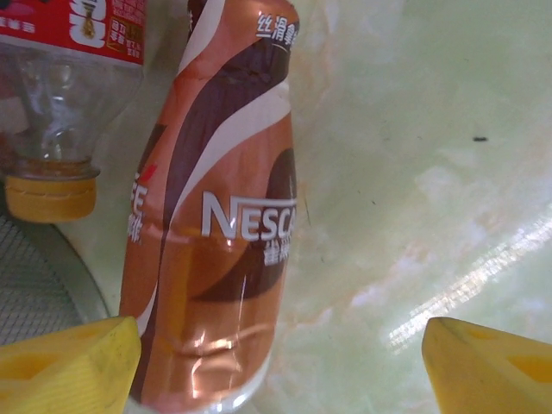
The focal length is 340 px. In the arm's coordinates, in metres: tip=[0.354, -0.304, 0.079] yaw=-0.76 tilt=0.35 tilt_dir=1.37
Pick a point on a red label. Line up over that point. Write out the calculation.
Red label: pixel (102, 28)
Going straight down, the gripper lands at: (306, 244)
Offset right in the image ≈ -0.058 m
Offset up in the image ≈ 0.081 m
Image right, in the arm's axes = (cos(yaw), sin(yaw)) = (cos(-0.76), sin(-0.76)) = (0.725, -0.689)
Image up, in the arm's axes = (-sin(yaw), cos(yaw)) = (0.689, 0.725)
Move = offset right × image right + offset up × image up = -0.058 × (0.725, -0.689) + 0.081 × (0.689, 0.725) = (0.014, 0.099) m
New position = tip + move = (0.354, -0.304) + (0.014, 0.099) = (0.368, -0.205) m
Length of the move = √(0.014² + 0.099²) = 0.100 m
Already lined up (within 0.02 m)? 0.100 ≥ 0.02, so no
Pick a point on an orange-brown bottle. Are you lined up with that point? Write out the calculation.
Orange-brown bottle: pixel (211, 222)
Going straight down, the gripper lands at: (306, 244)
Offset right in the image ≈ -0.021 m
Offset up in the image ≈ 0.025 m
Image right, in the arm's axes = (cos(yaw), sin(yaw)) = (cos(-0.76), sin(-0.76)) = (0.725, -0.689)
Image up, in the arm's axes = (-sin(yaw), cos(yaw)) = (0.689, 0.725)
Move = offset right × image right + offset up × image up = -0.021 × (0.725, -0.689) + 0.025 × (0.689, 0.725) = (0.002, 0.033) m
New position = tip + move = (0.354, -0.304) + (0.002, 0.033) = (0.356, -0.271) m
Length of the move = √(0.002² + 0.033²) = 0.033 m
Lined up (within 0.02 m)? 0.033 ≥ 0.02, so no
